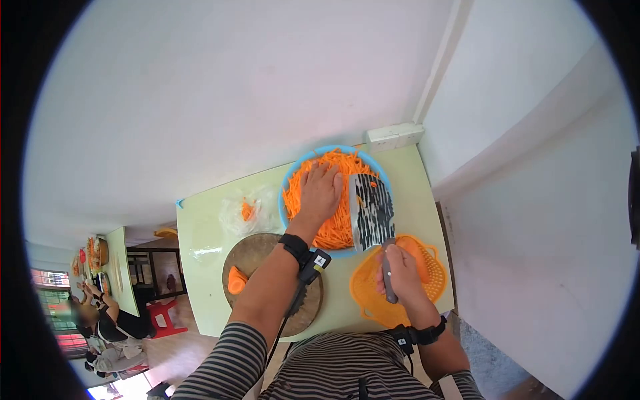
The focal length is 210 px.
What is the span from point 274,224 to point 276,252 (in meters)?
0.256

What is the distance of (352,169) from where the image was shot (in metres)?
0.498

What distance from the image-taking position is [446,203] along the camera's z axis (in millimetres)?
1012

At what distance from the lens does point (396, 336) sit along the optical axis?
0.314 m

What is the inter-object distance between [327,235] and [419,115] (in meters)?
0.390

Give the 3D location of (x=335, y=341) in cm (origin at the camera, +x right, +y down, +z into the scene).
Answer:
(0.3, 30.1, 35.5)

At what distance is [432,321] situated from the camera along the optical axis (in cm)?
28.9

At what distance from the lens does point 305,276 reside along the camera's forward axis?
35.2 cm

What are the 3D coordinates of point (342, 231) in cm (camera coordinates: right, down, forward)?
(1.9, 7.9, 47.5)

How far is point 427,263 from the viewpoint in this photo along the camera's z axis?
19.72 inches

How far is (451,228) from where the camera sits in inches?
39.43

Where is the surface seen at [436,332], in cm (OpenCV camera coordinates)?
(18.6, 24.5, 28.0)

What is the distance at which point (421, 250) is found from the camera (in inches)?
19.22

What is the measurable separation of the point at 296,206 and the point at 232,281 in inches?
13.00

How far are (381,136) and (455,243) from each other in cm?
78.2

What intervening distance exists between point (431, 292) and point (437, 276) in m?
0.049

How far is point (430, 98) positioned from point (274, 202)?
51.3 cm

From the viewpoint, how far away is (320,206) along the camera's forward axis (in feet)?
1.338
